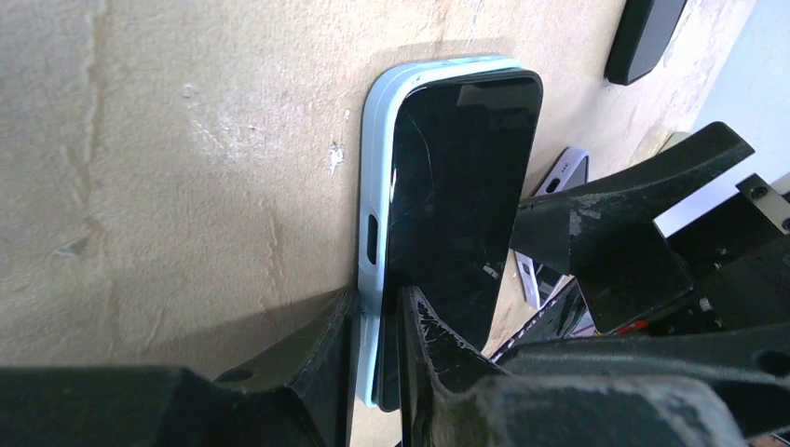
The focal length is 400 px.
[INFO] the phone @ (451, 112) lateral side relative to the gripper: right
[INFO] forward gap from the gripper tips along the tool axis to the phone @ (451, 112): 1.0 in
